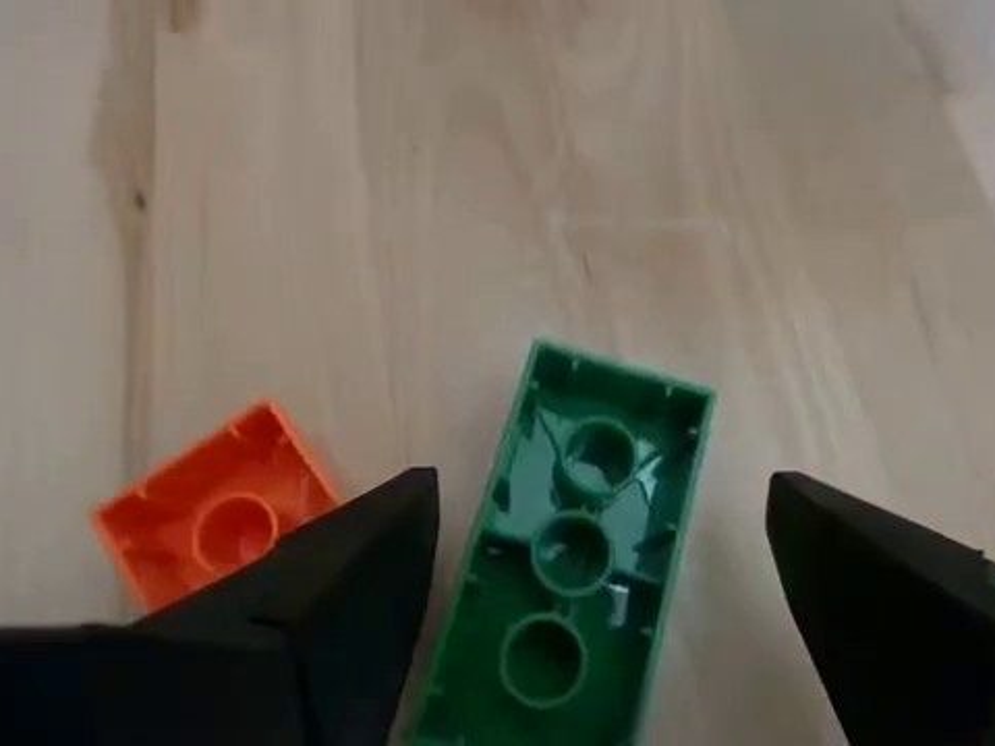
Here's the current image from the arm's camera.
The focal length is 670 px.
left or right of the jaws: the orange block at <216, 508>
Left
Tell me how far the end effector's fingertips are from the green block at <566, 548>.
1.2 centimeters
